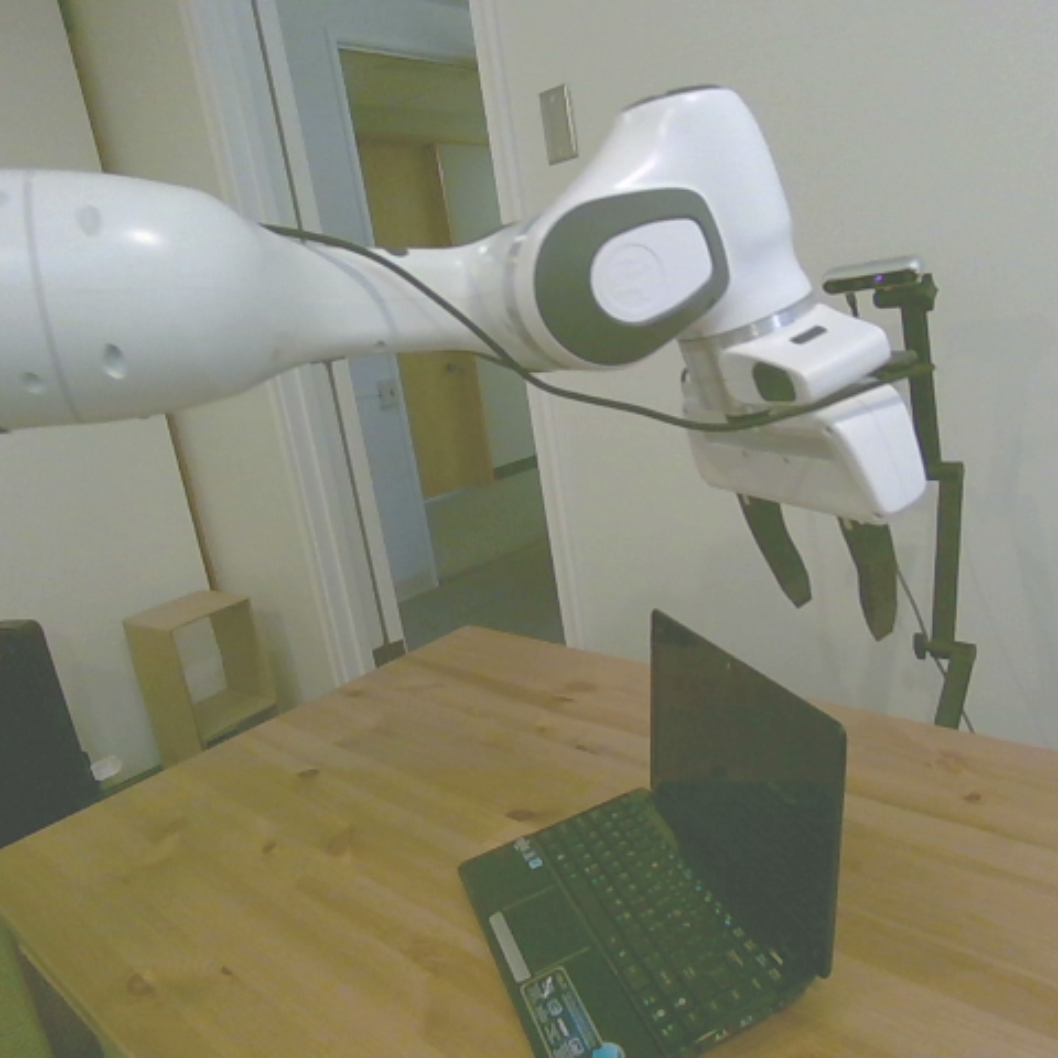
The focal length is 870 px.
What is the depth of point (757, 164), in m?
0.48
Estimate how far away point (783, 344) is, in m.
0.49
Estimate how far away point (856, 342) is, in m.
0.48
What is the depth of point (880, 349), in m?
0.48
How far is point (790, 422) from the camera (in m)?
0.52
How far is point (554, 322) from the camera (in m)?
0.45
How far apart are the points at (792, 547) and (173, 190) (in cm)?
44.4
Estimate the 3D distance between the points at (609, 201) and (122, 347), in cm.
23.9
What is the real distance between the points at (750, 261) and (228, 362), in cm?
28.0
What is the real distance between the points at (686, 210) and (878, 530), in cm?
22.4
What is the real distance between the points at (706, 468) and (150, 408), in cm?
37.7
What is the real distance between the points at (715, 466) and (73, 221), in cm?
41.5
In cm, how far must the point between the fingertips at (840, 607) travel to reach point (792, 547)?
5.6
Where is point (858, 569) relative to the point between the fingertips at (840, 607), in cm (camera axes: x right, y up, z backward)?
-0.6, 2.9, 6.2
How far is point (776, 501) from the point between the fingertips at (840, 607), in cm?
8.6
